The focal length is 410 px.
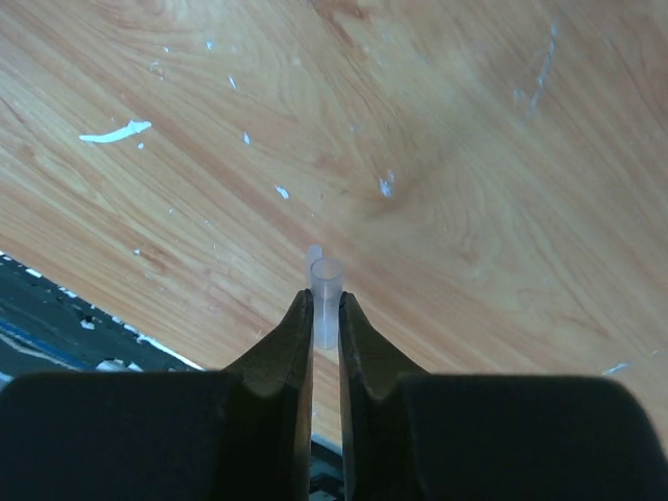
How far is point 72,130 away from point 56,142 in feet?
0.036

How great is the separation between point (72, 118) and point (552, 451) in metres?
0.191

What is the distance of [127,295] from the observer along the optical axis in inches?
8.70

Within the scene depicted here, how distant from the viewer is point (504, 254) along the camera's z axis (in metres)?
0.174

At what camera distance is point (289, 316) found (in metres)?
0.118

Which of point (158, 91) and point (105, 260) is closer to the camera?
point (158, 91)

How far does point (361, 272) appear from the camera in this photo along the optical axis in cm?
19.0

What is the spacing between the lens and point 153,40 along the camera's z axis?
14.0cm

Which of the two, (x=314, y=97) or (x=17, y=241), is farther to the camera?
(x=17, y=241)

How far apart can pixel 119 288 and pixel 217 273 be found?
0.200ft

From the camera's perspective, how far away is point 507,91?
135 millimetres

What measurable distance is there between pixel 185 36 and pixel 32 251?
0.486 ft

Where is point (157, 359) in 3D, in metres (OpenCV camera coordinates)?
(-0.109, 0.070, 0.254)

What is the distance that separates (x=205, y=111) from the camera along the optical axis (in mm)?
153

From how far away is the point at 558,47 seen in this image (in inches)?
4.95

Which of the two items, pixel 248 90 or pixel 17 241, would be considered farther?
pixel 17 241

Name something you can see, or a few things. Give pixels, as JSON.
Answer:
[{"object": "short clear cap", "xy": [327, 280]}]

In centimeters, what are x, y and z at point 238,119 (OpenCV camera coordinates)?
(-3.5, -4.9, 15.3)
